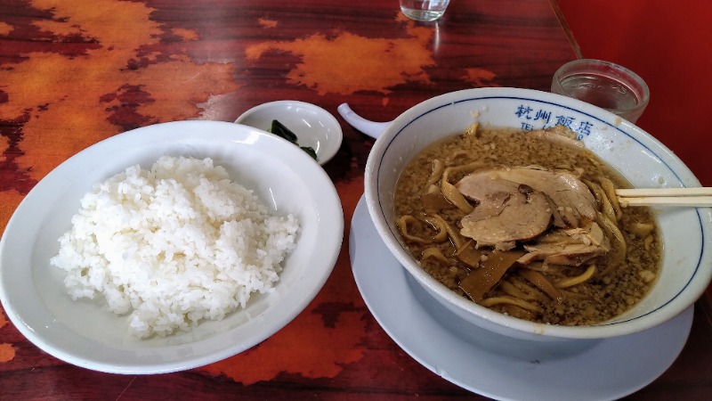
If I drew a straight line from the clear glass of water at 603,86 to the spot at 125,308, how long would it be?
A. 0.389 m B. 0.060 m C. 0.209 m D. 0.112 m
A.

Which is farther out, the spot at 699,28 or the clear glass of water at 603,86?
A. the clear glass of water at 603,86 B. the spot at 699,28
B.

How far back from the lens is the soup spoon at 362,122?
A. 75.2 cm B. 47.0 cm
B.

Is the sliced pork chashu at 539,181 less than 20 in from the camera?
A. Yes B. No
A.

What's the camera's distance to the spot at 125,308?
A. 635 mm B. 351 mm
B.

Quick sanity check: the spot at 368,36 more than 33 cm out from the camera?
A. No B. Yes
B.

